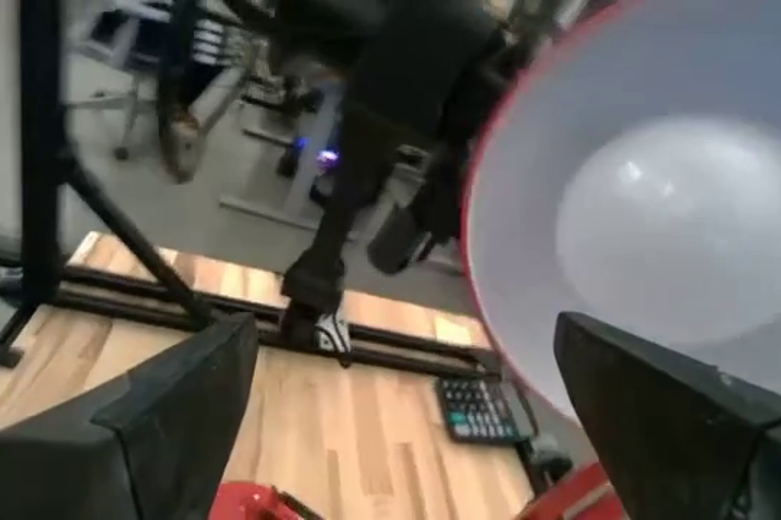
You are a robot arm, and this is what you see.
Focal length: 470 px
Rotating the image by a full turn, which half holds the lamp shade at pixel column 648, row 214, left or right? right
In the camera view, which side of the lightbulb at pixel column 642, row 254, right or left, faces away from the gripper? right
